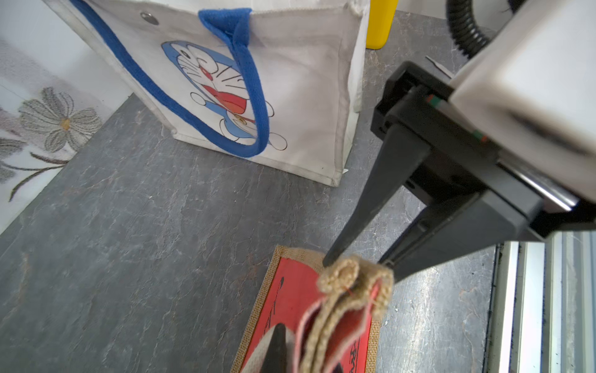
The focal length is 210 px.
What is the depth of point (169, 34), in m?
0.17
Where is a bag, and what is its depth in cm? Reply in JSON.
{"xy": [330, 327], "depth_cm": 8.4}
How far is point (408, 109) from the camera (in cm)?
9.3
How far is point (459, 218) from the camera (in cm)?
8.8
